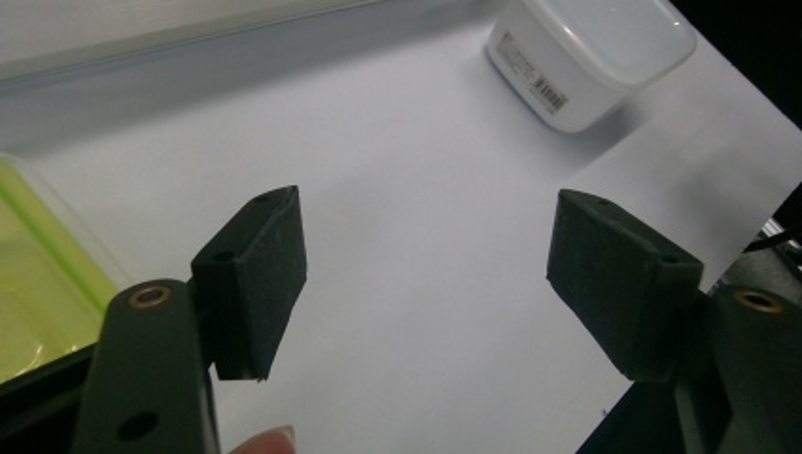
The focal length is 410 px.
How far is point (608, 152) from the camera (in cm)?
32.0
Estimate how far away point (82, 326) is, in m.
0.17
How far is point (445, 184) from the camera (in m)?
0.26
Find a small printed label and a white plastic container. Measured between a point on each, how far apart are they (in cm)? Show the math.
Small printed label: at (553, 99), depth ≈ 28.4 cm
White plastic container: at (579, 52), depth ≈ 25.4 cm
Difference across the image ≈ 2.1 cm
Depth difference = 28.4 − 25.4 = 3.0 cm
Total distance = √(difference across the image² + depth difference²) = √(2.1² + 3.0²) = 3.7 cm
